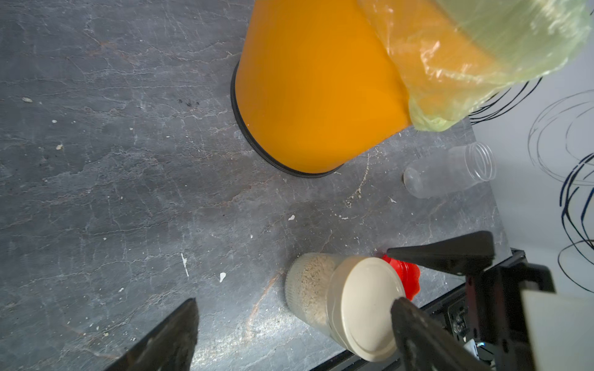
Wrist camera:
Q1. How far from the tips of my gripper is the cream-lidded jar at pixel column 366, row 304?
(A) 5 cm
(B) 3 cm
(C) 12 cm
A1. (C)

